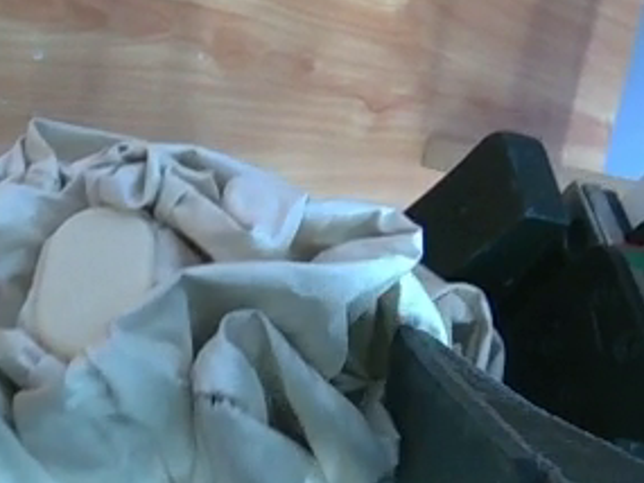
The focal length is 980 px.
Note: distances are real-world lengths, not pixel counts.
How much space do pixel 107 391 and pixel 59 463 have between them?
13 millimetres

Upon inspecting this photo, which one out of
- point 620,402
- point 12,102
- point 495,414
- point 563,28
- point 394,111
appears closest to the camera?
point 495,414

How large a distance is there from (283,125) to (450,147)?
0.452ft

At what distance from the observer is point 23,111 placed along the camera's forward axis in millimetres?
251

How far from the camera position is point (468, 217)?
177mm

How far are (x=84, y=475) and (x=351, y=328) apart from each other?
0.043 metres

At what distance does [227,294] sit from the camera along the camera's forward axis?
133 mm

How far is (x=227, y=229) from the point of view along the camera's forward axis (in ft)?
0.460

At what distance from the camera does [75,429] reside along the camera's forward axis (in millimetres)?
126

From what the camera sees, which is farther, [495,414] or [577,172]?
[577,172]

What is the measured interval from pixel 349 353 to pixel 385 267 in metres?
0.014

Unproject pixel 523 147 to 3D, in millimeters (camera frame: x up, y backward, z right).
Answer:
(16, -177, 34)

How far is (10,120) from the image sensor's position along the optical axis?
0.810 feet

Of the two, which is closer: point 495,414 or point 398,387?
point 495,414

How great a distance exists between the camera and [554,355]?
17.4 cm

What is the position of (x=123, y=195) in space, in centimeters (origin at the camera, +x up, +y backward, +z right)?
(0.7, -14.2, -3.0)

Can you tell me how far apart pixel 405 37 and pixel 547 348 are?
268 millimetres

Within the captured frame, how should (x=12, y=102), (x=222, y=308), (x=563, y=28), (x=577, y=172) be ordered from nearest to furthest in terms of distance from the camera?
(x=222, y=308) → (x=12, y=102) → (x=577, y=172) → (x=563, y=28)

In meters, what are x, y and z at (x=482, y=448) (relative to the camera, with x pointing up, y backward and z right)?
(-0.023, -0.112, 0.017)

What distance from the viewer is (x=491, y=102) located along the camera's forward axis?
52.3 cm

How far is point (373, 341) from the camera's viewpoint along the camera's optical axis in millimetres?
148

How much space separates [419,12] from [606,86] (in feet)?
0.968

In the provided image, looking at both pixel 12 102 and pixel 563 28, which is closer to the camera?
pixel 12 102
